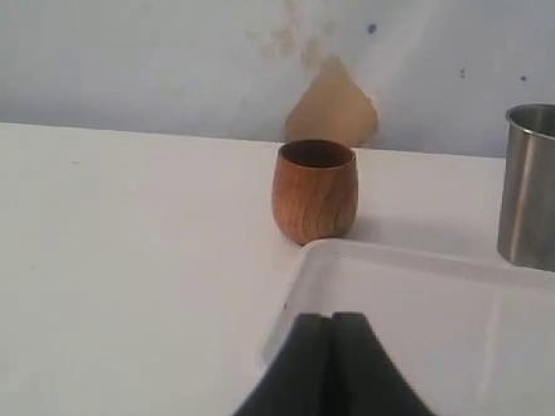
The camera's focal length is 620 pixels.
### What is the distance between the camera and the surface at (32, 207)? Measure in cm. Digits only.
59

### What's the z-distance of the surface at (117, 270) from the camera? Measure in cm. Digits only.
50

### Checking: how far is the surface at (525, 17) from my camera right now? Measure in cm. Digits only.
65

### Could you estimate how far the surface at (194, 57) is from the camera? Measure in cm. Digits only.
75

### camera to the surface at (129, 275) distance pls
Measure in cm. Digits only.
49

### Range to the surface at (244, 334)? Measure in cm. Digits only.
43

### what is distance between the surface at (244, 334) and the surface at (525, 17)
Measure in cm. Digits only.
47

